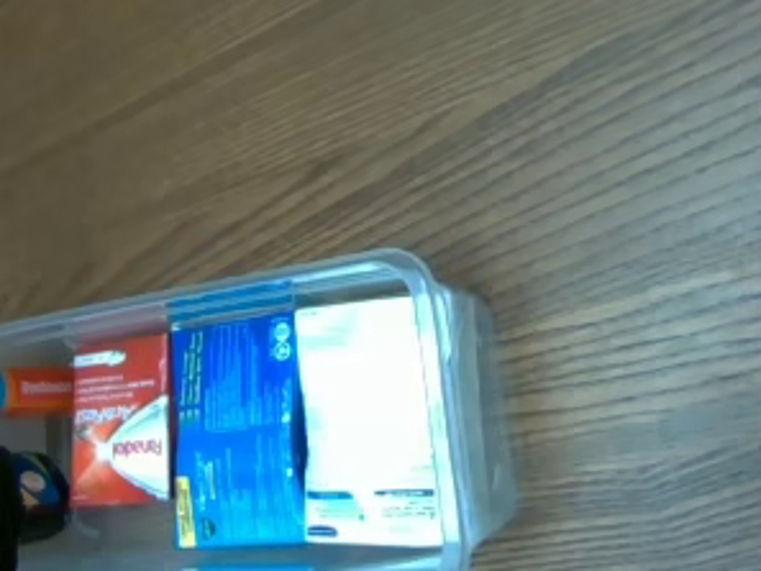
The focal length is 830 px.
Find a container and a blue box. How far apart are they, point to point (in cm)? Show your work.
Container: pixel (111, 567), depth ≈ 43.5 cm
Blue box: pixel (231, 357), depth ≈ 42.9 cm
Offset across the image ≈ 13.0 cm
Depth offset = 43.5 - 42.9 = 0.6 cm
Total distance = √(offset across the image² + depth offset²) = √(13.0² + 0.6²) = 13.0 cm
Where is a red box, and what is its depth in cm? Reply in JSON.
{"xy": [121, 382], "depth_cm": 46.2}
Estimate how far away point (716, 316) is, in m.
0.36
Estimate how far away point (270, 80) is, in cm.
49.4
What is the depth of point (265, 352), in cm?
41.9
